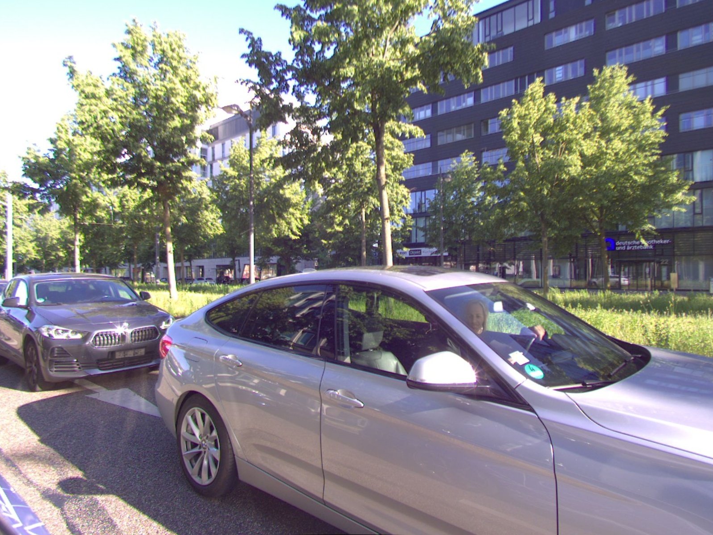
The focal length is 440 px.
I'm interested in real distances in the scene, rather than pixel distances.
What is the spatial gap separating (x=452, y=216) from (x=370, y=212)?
792cm

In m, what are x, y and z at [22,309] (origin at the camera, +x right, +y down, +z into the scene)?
(-4.68, 0.57, 6.16)

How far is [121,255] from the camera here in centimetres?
7051

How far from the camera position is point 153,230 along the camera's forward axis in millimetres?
43512

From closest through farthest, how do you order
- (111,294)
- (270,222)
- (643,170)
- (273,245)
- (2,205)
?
(111,294), (643,170), (270,222), (2,205), (273,245)

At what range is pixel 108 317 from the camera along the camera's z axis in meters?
5.78

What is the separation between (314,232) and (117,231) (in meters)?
20.9

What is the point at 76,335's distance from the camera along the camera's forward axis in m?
5.55

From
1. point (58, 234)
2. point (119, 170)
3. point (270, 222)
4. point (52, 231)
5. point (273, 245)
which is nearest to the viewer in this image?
point (119, 170)

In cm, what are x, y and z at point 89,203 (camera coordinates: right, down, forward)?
(-1353, -315, 2233)

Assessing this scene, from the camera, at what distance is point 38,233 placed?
207ft

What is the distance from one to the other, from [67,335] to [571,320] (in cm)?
567

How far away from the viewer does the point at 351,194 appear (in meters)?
23.8

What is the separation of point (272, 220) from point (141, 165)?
15873 mm

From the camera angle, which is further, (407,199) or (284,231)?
(284,231)

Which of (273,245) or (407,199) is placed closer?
(407,199)

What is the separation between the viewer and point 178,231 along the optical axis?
37.1 meters

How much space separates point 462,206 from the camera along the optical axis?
31.9 metres

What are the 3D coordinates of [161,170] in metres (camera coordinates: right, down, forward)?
(-7.08, -3.42, 16.00)

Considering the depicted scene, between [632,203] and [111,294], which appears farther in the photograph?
[632,203]

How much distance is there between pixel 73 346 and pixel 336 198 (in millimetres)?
20526

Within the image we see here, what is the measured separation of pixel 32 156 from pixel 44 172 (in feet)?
3.12

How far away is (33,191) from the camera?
72.8 feet
